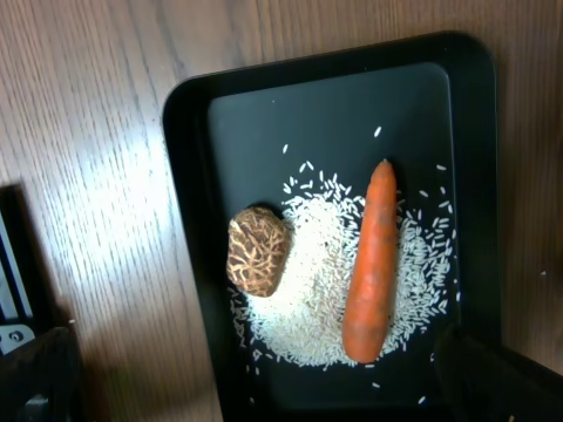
How broad is the carrot? Tell me briefly.
2.5 centimeters wide.
For the log: distance between the carrot at (370,292) and the black tray at (412,87)? Tell me briefly.
It's about 13.3 centimeters.
What is the depth value of the carrot? Tell me briefly.
Estimated at 24.8 centimeters.
The carrot: how long? Tell me briefly.
I'd put the carrot at 12.9 centimeters.
